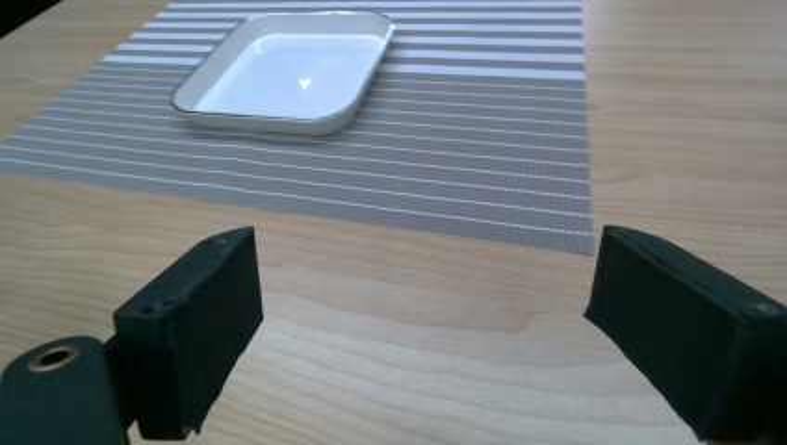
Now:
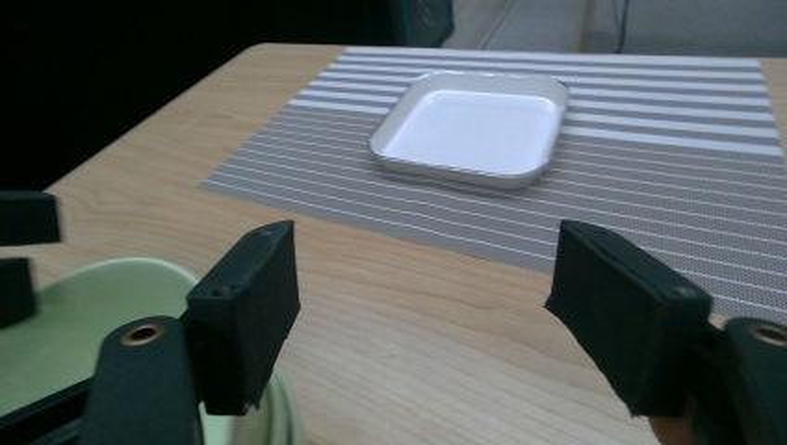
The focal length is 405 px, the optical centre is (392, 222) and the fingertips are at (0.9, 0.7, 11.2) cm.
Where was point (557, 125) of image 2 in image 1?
[376, 63]
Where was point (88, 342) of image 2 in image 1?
out of view
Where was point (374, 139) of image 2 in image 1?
[180, 94]
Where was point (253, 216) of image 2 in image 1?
[36, 192]
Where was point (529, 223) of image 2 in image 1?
[338, 169]
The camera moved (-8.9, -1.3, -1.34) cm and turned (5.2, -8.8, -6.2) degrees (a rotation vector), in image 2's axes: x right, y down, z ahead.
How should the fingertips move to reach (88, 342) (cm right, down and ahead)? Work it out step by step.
Same point in image 1: out of view, so can't triangulate
Estimated depth ≈ 15.4 cm
Right of the camera = (x − centre x) × depth ÷ focal length = (88 − 392) × 15.4 ÷ 405 = -11.6 cm
Down from the camera = (y − centre y) × depth ÷ focal length = (342 − 222) × 15.4 ÷ 405 = 4.6 cm
Offset = (right, down, depth) − fingertips = (-11.6, 4.6, 15.4) − (0.9, 0.7, 11.2) = (-12.5, 3.9, 4.2) cm
Between the fingers? no
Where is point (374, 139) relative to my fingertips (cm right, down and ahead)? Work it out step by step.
Same point in image 1: (180, 94)
Lens distortion: small
Corrected for the turn = (180, 94) rotated by (-5.2, 8.8, 6.2) degrees = (269, 123)
Shift in x = 269 − 374 = -105 px
Pixels from centre = 269 − 392 = -123 px
Depth = (focal length × move right − pixels from centre × move ahead) ÷ shift = (405 × (-8.9) − (-123) × (-1.34)) ÷ (-105) = (-3604.5 − 164.82) ÷ (-105) = -3769.32 ÷ (-105) = 35.9 cm
Right of the camera = (x − centre x) × depth ÷ focal length = (374 − 392) × 35.9 ÷ 405 = -1.6 cm
Down from the camera = (y − centre y) × depth ÷ focal length = (139 − 222) × 35.9 ÷ 405 = -7.4 cm
Offset = (right, down, depth) − fingertips = (-1.6, -7.4, 35.9) − (0.9, 0.7, 11.2) = (-2.5, -8.1, 24.7) cm
Between the fingers? no
